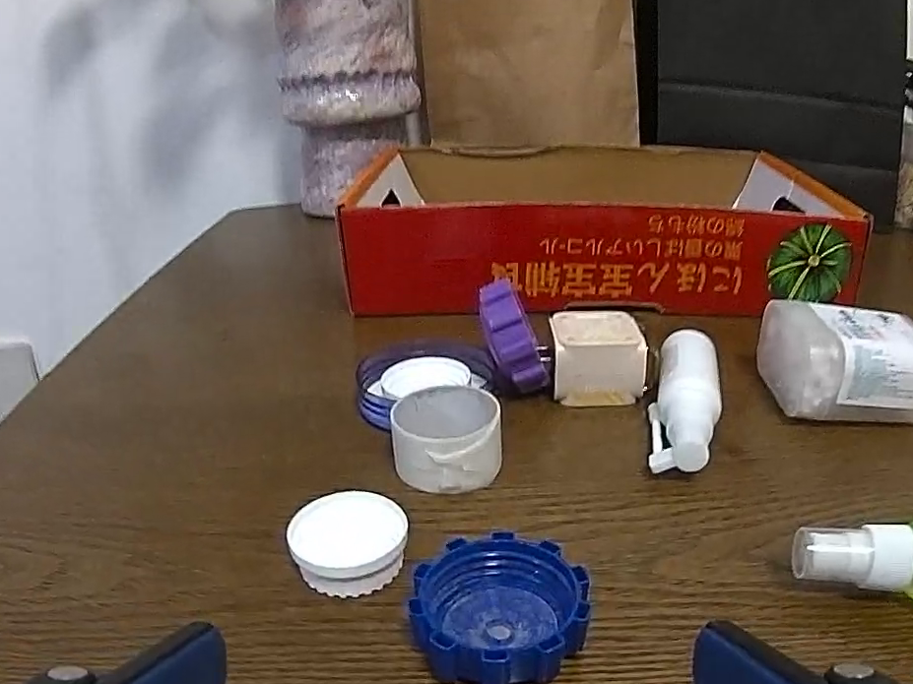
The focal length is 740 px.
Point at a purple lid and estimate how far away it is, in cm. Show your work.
Location: (512, 342)
Edges: (486, 285), (533, 391)
Span in pixels = √((533 − 486)² + (391 − 285)²) = 116 px
Physical span ≈ 5.4 cm
Depth = focal length × physical span / span in pixels = 740 × 5.4 / 116 = 34.4 cm
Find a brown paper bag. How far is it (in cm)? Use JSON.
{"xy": [523, 28], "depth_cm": 61.3}
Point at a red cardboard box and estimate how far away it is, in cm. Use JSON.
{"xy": [687, 232], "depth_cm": 40.7}
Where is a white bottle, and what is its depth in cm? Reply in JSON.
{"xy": [687, 409], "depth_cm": 29.7}
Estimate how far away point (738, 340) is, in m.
0.41
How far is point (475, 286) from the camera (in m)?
0.44
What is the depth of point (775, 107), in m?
0.59
